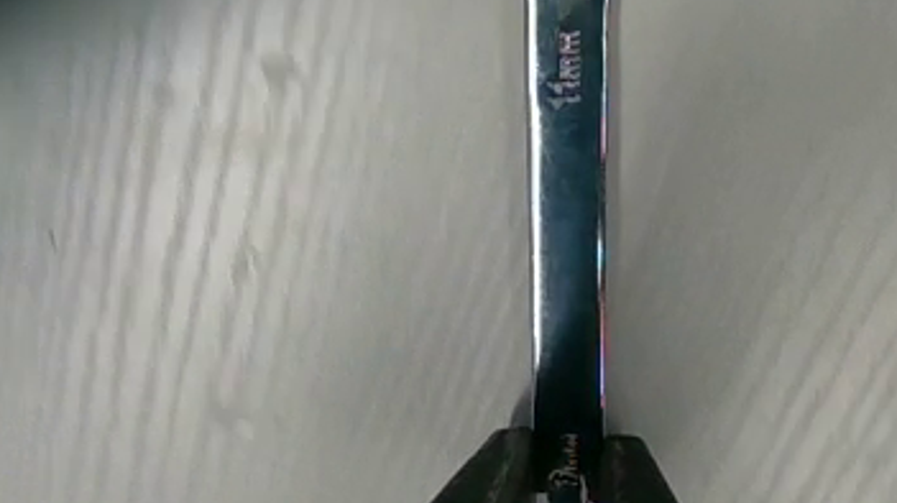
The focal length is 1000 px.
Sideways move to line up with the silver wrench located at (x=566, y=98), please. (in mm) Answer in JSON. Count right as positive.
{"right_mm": 1}
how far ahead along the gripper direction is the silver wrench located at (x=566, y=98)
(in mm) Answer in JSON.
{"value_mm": 21}
